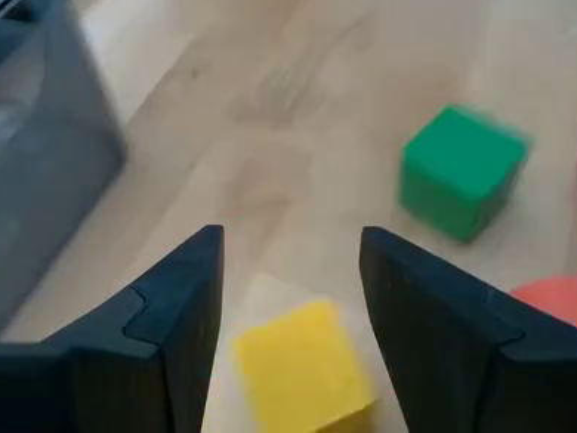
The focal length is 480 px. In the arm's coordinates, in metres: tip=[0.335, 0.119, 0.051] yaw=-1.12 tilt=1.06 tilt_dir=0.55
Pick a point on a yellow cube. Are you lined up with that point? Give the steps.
Yellow cube: at (304, 362)
Where the gripper would land, going straight down: (303, 307)
Gap right in the picture: about -0.002 m
Gap up in the picture: about -0.015 m
Picture right, in the arm's axes = (cos(yaw), sin(yaw)) = (cos(-1.12), sin(-1.12)) = (0.436, -0.900)
Picture up, in the arm's axes = (-sin(yaw), cos(yaw)) = (0.900, 0.436)
Move = gap right * picture right + gap up * picture up = -0.002 * (0.436, -0.900) + (-0.015) * (0.900, 0.436) = (-0.014, -0.005) m
Target = tip + move = (0.335, 0.119) + (-0.014, -0.005) = (0.321, 0.114) m
Length of the move = sqrt((-0.014)^2 + (-0.005)^2) = 0.015 m
Lined up (within 0.02 m)? 0.015 < 0.02, so yes
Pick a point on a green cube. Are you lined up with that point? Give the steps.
Green cube: at (462, 170)
Where the gripper would land, going straight down: (303, 307)
Gap right in the picture: about 0.052 m
Gap up in the picture: about 0.039 m
Picture right, in the arm's axes = (cos(yaw), sin(yaw)) = (cos(-1.12), sin(-1.12)) = (0.436, -0.900)
Picture up, in the arm's axes = (-sin(yaw), cos(yaw)) = (0.900, 0.436)
Move = gap right * picture right + gap up * picture up = 0.052 * (0.436, -0.900) + 0.039 * (0.900, 0.436) = (0.058, -0.030) m
Target = tip + move = (0.335, 0.119) + (0.058, -0.030) = (0.393, 0.089) m
Length of the move = sqrt(0.058^2 + (-0.030)^2) = 0.065 m
Lined up (within 0.02 m)? 0.065 >= 0.02, so no
